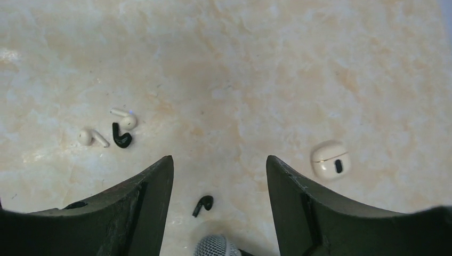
[request] how far forward along the gripper's pointing direction is the black earbud at pixel 123,140 relative to the finger tips
(Unit: inches) Digits only.
[reply] 3.0
[request] how much to nudge the hand left or right for the black earbud at pixel 123,140
(Unit: inches)
[reply] left: 4.3
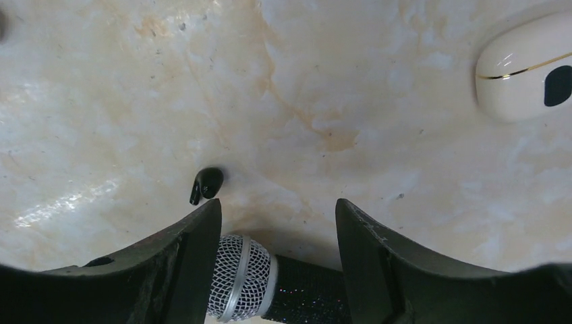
[request] how far forward along the gripper's pointing direction is the black earbud relative to the finger tips
(Unit: inches) Digits only.
[reply] 1.0
[request] how much to nudge the hand left or right for the black earbud
(Unit: inches)
[reply] left: 1.6
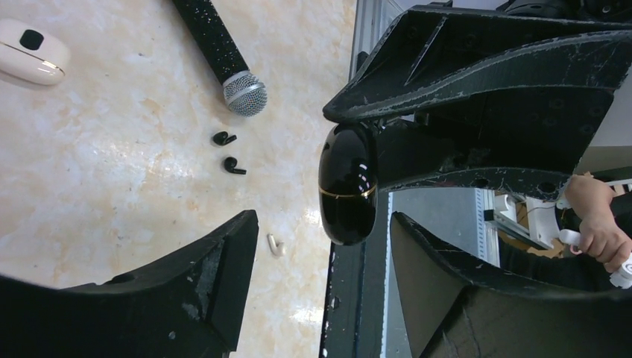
[request] how far forward along the gripper's pointing direction is the small white rounded case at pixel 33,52 relative to the finger tips
(Unit: inches) Digits only.
[reply] 6.5
[request] how much to nudge the hand left or right for the small white rounded case
(Unit: inches)
[reply] left: 9.3
